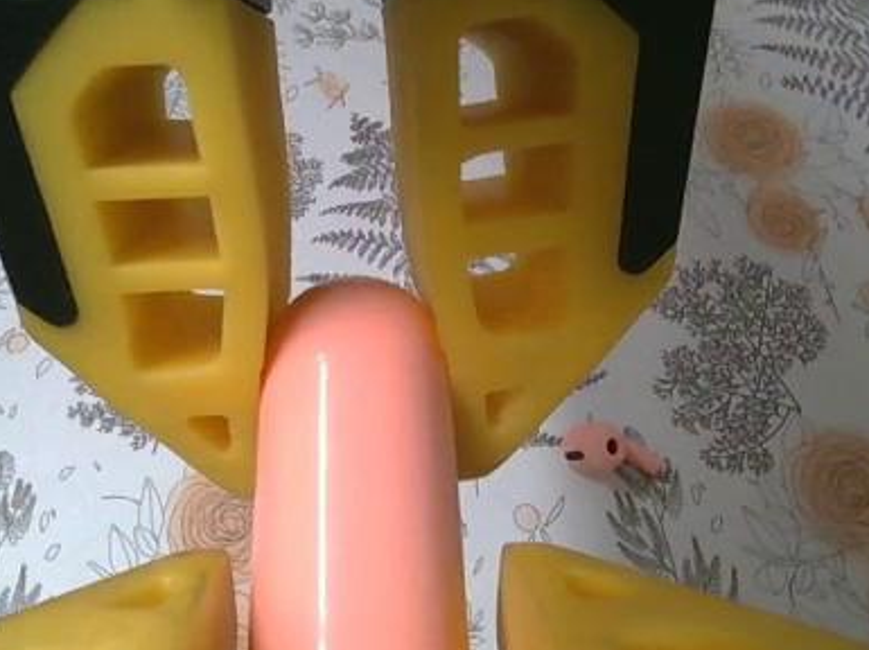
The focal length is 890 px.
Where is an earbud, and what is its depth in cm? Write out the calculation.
Position in the image: (592, 445)
Endpoints: (563, 450), (648, 450)
Span in pixels = 648 − 563 = 85 px
Physical span ≈ 2.8 cm
Distance from the camera = focal length × physical span ÷ span in pixels = 890 × 2.8 ÷ 85 = 29.3 cm
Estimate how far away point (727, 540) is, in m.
0.266
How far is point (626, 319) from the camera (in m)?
0.092
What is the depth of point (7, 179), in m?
0.080
